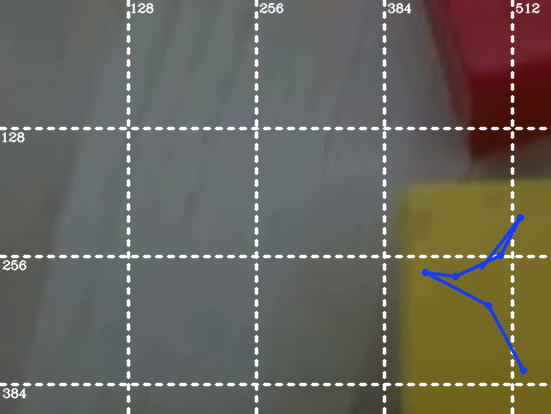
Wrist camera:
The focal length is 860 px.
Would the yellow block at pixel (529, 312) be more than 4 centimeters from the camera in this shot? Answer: yep
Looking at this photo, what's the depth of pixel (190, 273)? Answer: 10.5 centimeters
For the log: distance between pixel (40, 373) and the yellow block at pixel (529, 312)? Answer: 5.9 centimeters
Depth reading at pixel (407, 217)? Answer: 8.4 centimeters
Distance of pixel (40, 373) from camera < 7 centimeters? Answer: nope
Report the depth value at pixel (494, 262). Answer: 8.1 centimeters
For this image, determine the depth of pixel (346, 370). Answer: 10.0 centimeters
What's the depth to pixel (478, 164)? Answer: 10.0 centimeters
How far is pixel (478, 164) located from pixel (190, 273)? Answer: 3.6 centimeters
